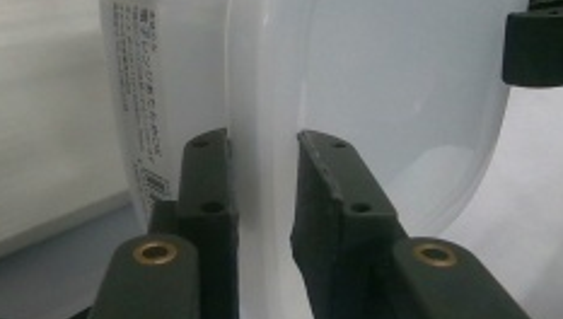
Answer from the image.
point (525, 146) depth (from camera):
0.35 m.
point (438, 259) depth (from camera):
0.08 m.
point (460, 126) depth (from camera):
0.19 m.
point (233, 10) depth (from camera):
0.10 m.
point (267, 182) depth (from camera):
0.11 m.
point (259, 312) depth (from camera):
0.13 m.
